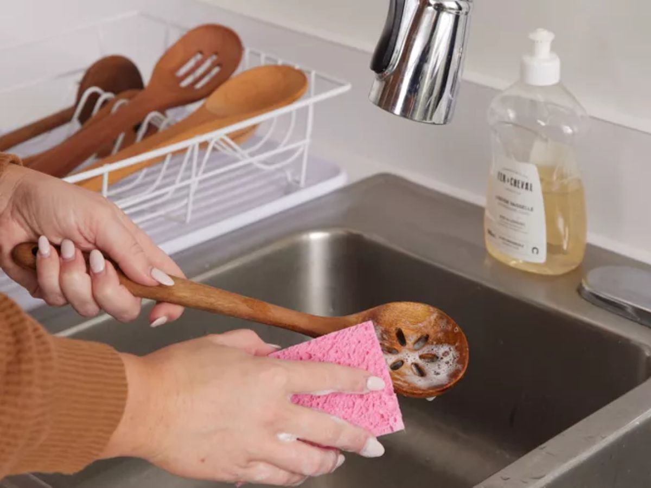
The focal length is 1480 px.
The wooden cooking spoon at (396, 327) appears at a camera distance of 1.098 m.
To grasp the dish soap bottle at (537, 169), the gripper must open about 0.071 m.
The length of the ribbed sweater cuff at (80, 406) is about 0.080 m.
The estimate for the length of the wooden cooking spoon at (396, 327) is 0.343 m.
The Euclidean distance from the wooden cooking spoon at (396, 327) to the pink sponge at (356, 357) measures 0.086 m.
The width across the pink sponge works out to 0.082 m.
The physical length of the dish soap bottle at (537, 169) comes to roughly 0.200 m.
